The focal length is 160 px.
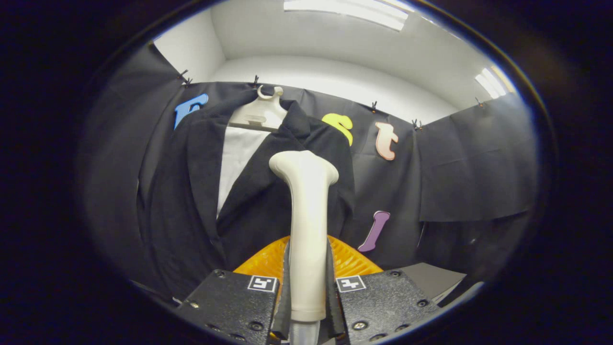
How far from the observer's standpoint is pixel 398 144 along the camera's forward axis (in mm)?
870

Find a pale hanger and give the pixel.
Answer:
[261,112]

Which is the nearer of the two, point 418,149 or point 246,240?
point 246,240

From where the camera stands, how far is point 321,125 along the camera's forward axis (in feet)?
1.040

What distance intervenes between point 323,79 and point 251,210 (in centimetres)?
155.8

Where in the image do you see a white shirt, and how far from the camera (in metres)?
(234, 162), 0.241 metres

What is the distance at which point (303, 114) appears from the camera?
303mm

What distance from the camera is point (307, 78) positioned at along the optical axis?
4.021 feet

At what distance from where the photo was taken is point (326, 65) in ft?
4.268

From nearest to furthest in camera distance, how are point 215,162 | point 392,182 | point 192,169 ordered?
point 192,169 → point 215,162 → point 392,182

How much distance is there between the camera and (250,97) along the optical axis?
300 millimetres

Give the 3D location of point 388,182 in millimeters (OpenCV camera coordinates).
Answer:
(442, 26, 820)

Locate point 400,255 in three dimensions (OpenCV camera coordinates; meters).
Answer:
(0.587, 0.574, 0.790)

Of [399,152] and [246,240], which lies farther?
[399,152]

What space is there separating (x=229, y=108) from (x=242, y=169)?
16.1 centimetres

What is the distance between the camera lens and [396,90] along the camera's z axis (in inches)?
49.34

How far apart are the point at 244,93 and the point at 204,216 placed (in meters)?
0.309

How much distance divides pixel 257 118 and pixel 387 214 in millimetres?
856

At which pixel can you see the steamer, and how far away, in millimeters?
(306, 225), 118 millimeters

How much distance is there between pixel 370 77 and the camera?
1291 millimetres

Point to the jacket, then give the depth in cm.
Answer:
[258,201], 22.2 cm
